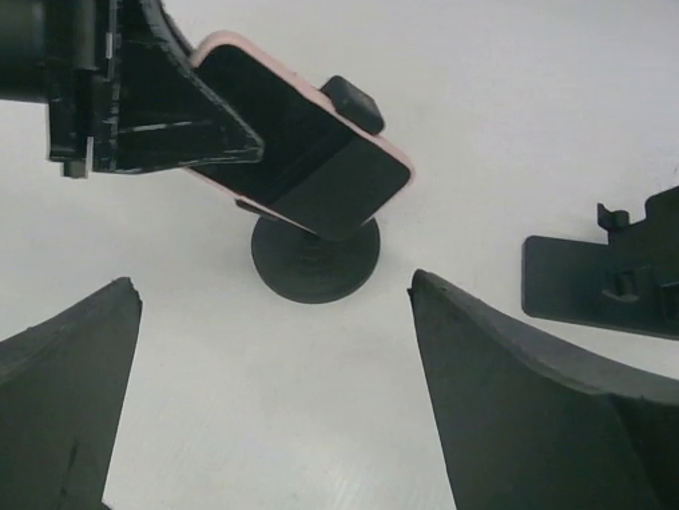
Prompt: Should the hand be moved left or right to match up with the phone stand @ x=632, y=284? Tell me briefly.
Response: The answer is right.

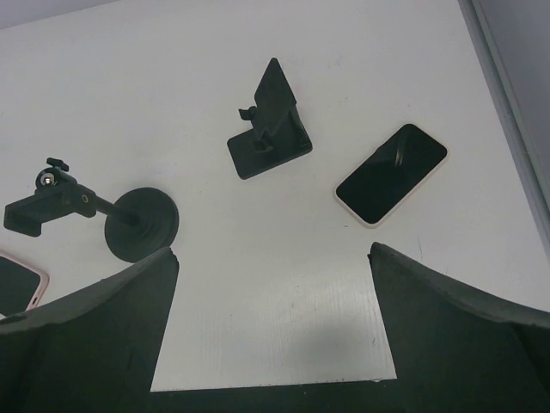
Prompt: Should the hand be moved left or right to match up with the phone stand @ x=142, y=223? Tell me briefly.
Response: The answer is left.

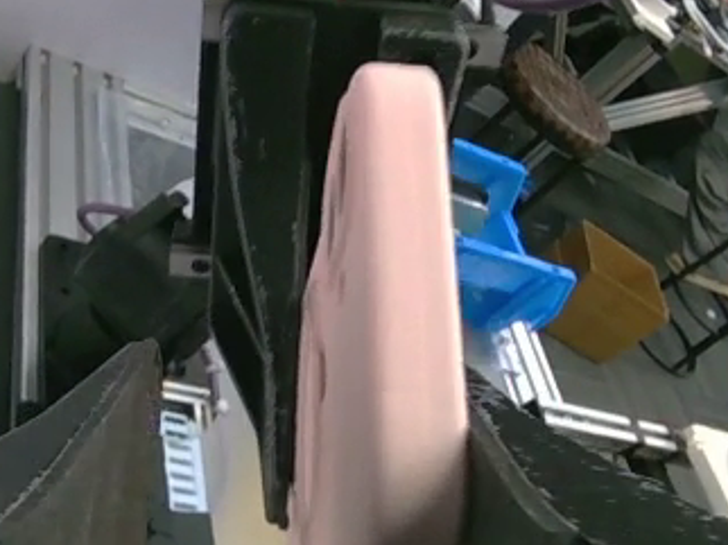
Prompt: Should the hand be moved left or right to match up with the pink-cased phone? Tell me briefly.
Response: The answer is right.

